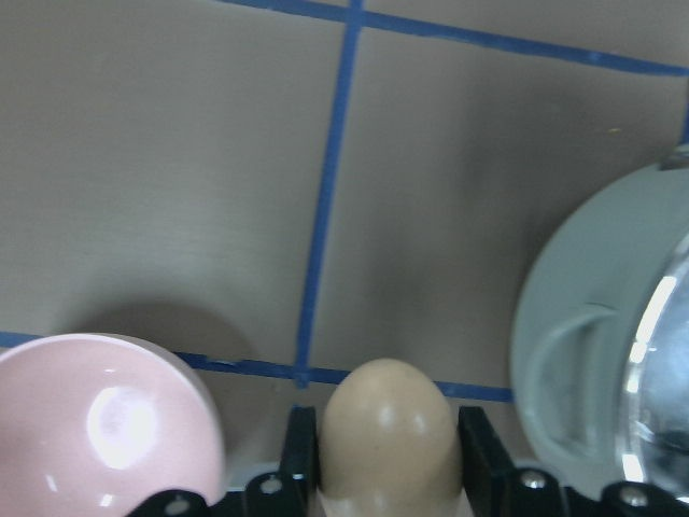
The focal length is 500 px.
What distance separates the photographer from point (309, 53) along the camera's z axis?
327 mm

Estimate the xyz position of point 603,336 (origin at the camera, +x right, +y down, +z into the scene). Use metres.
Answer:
(0.113, 0.035, 0.221)

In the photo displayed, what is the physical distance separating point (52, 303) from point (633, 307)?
33.4cm

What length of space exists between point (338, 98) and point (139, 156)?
5.32 inches

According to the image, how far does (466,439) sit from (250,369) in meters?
0.215

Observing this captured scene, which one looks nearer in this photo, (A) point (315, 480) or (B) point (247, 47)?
(A) point (315, 480)

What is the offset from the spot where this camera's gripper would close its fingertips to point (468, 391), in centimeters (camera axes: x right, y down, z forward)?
(7.2, 3.5, 18.8)

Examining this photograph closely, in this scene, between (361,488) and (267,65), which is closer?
(361,488)

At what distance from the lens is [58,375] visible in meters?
0.315

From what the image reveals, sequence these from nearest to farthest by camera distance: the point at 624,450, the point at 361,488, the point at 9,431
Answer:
the point at 361,488
the point at 624,450
the point at 9,431

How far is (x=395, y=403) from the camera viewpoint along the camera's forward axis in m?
0.150

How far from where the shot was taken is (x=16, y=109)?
1.031ft

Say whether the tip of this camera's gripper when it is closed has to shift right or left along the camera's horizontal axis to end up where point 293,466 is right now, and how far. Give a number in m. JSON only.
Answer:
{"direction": "left", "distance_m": 0.026}

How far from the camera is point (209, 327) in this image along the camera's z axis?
0.332m

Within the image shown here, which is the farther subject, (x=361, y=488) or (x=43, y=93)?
(x=43, y=93)

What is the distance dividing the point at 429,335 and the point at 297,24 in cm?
22.5

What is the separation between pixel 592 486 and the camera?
227 millimetres

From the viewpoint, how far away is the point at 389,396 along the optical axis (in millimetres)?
151

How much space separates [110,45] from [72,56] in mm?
25

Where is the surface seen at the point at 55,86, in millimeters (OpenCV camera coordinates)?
(-187, -109, 315)

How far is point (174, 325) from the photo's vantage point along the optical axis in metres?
0.330

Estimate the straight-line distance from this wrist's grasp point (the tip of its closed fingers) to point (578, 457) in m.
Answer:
0.128

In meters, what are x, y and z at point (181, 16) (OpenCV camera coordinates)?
(-0.108, -0.154, 0.319)

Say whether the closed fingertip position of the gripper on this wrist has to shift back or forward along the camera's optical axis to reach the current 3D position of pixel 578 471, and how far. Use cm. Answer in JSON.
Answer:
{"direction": "forward", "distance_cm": 7.6}

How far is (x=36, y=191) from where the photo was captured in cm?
31.8

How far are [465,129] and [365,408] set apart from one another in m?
0.242

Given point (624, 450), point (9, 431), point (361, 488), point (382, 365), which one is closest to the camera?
point (361, 488)
